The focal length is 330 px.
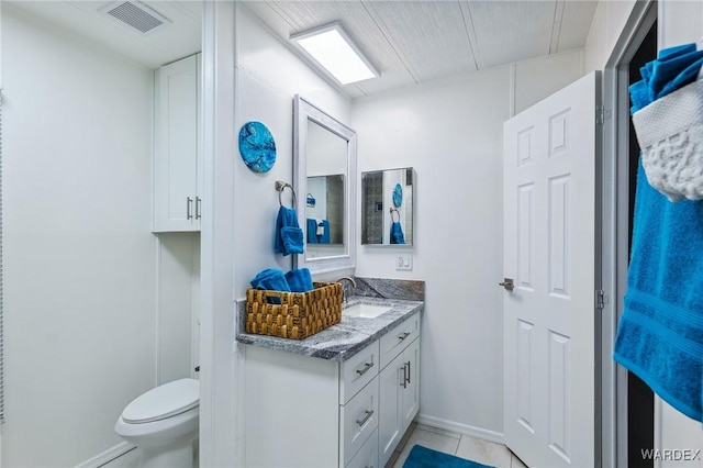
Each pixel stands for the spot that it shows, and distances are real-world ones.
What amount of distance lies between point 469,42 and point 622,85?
0.81 metres

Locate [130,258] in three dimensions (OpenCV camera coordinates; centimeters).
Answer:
(-139, 16, 206)

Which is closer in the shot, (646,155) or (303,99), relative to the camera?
(646,155)

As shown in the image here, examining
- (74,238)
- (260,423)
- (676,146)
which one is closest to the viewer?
(676,146)

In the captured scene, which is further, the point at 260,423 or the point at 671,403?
the point at 260,423

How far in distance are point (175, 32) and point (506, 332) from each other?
2550 millimetres

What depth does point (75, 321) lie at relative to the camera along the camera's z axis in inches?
71.7

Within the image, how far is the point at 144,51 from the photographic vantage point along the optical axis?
196 cm

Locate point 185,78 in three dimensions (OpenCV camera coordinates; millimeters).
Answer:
(-1033, -965, 2037)

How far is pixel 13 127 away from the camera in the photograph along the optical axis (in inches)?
62.8

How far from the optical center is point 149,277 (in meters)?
2.17

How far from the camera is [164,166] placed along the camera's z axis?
212cm

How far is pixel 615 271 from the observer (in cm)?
143

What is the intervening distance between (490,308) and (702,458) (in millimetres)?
1473

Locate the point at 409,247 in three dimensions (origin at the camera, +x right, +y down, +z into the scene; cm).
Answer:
(42, 10, 238)

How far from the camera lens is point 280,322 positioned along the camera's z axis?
1.49 m

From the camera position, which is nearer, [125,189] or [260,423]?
[260,423]

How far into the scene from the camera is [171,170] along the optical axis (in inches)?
82.1

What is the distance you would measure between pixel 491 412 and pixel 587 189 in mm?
1511

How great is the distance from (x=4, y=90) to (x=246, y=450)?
6.79 feet

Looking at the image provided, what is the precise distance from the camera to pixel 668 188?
498mm

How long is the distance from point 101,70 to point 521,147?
250cm

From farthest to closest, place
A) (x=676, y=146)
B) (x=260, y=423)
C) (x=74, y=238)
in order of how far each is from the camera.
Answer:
(x=74, y=238), (x=260, y=423), (x=676, y=146)
